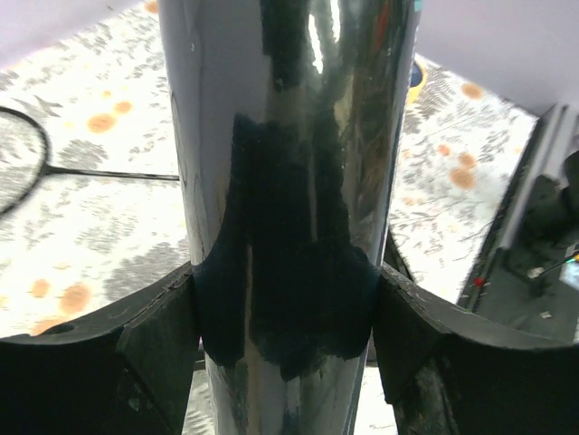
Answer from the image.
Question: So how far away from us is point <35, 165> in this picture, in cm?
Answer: 44.1 centimeters

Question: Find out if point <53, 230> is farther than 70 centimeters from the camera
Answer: no

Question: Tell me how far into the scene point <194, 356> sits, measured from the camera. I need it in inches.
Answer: 5.0 inches

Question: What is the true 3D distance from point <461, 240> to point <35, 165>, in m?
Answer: 0.564 meters

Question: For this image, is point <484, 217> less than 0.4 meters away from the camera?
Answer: no

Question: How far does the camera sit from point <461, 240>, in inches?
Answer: 18.7 inches

